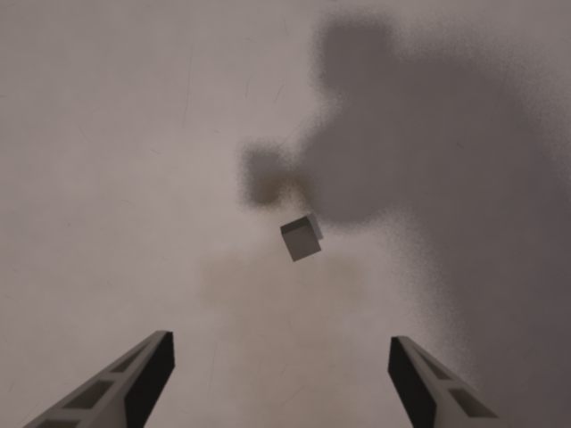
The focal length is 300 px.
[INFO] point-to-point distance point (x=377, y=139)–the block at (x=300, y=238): 109 mm
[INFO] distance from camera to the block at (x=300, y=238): 246 mm
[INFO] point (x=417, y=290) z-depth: 294 mm
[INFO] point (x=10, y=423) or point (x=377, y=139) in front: Point (x=377, y=139)
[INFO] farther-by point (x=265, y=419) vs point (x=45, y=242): 59 mm
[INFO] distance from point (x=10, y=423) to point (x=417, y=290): 426 mm
